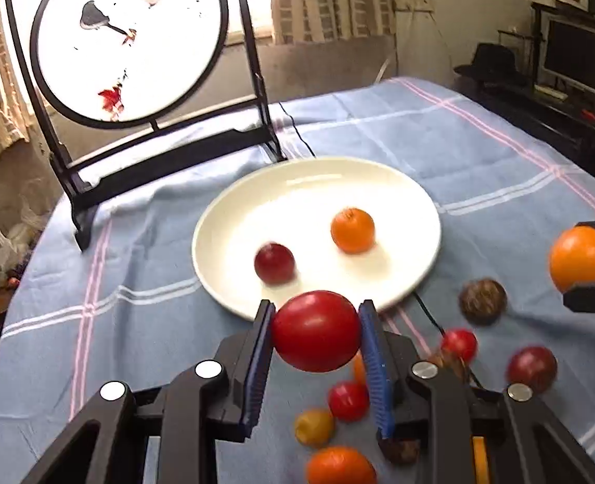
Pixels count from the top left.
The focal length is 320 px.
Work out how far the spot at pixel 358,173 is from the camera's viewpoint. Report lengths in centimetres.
The spot at pixel 358,173 sits about 39.6 centimeters away.
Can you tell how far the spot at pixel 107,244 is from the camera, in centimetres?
40.4 centimeters or so.
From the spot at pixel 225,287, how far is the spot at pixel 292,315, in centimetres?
roughly 19.6 centimeters
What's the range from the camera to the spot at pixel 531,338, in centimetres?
Estimated at 21.2 centimeters.
